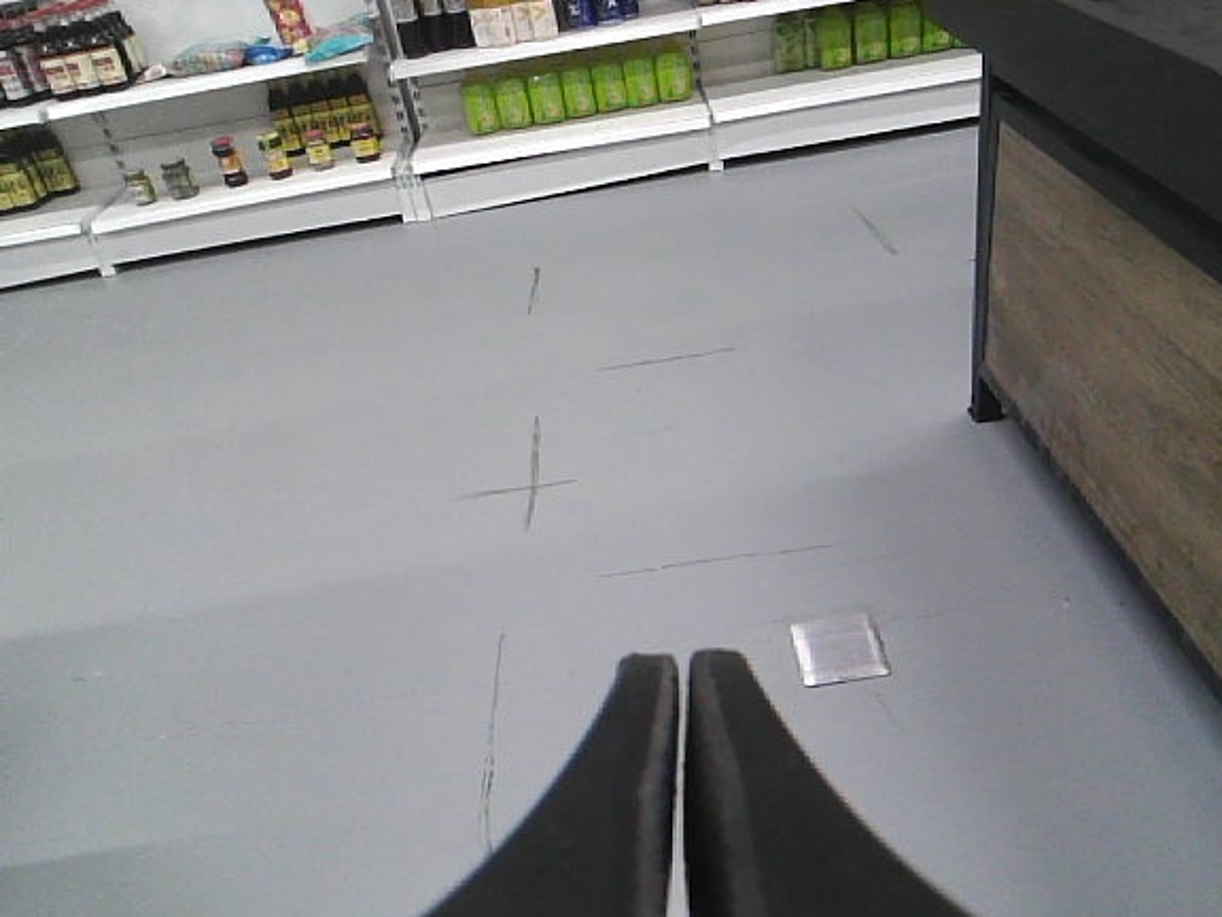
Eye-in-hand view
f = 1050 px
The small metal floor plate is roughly 0.4 ft across.
